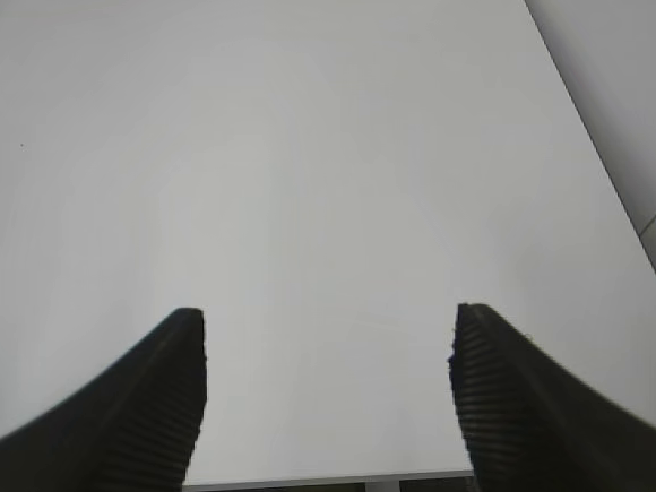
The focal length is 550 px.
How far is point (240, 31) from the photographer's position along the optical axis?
561 millimetres

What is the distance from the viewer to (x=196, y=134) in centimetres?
47.4

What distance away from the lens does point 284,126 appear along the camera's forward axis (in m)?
0.487

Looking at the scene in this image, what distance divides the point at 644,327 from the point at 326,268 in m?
0.231

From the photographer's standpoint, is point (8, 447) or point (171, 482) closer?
point (8, 447)

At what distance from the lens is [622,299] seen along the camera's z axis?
410 millimetres

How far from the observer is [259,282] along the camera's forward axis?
0.396 metres

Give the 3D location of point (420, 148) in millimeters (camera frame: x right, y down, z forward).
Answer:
(81, -86, 485)

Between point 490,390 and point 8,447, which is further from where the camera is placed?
point 490,390

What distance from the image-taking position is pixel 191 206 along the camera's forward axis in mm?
430

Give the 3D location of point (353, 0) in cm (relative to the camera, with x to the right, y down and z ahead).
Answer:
(2.8, -27.2, 60.9)

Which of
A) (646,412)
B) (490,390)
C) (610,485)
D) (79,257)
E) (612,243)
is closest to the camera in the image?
(610,485)

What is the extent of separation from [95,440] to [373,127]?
449 millimetres

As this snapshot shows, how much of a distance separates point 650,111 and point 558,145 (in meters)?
0.077

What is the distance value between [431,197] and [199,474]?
0.873ft

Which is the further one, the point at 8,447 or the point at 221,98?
the point at 221,98

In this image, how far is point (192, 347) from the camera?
0.108m

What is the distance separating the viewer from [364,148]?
48.0 centimetres

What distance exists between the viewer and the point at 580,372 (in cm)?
37.4

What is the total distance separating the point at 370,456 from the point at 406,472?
23 millimetres

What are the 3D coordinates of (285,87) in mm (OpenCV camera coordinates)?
(-40, -148, 517)

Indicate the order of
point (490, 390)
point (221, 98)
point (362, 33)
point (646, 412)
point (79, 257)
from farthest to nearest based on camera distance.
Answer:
point (362, 33)
point (221, 98)
point (79, 257)
point (646, 412)
point (490, 390)

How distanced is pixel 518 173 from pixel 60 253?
367 mm
